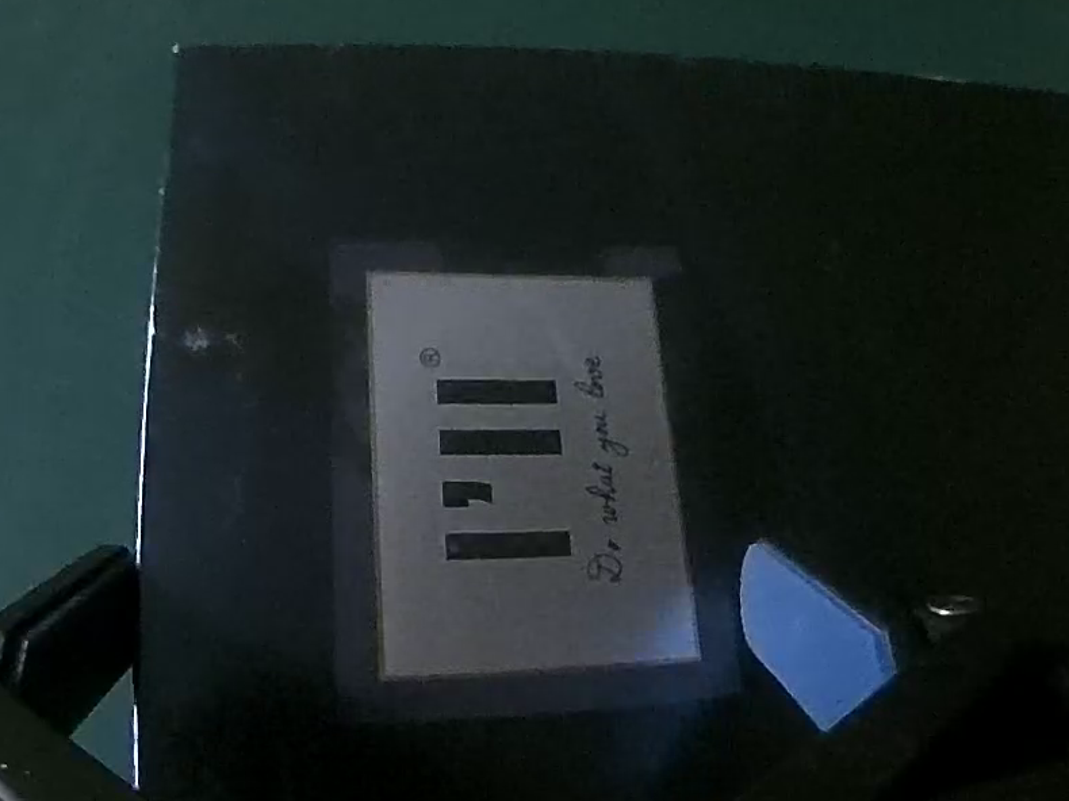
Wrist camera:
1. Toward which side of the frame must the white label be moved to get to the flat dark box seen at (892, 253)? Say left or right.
right
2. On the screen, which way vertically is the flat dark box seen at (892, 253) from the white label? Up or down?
up
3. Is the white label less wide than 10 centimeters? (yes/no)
Yes.
